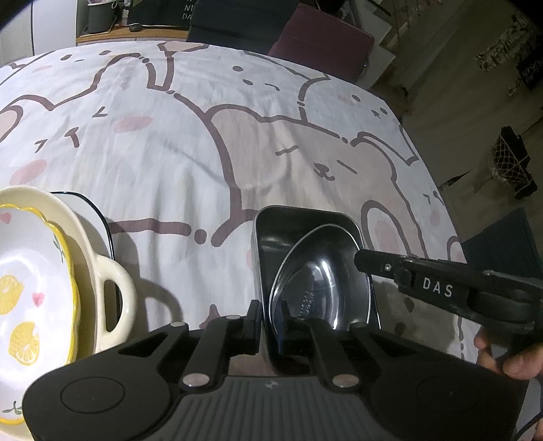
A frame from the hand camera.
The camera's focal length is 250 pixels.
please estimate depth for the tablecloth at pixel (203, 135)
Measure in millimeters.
269 millimeters

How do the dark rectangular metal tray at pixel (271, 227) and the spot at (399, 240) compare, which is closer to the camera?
the dark rectangular metal tray at pixel (271, 227)

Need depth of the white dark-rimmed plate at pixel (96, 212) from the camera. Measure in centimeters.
15.0 centimeters

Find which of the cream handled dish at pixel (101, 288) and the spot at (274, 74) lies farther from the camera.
the spot at (274, 74)

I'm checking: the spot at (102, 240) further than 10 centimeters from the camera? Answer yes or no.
yes

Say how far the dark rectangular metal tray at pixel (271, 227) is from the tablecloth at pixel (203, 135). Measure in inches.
6.0 inches

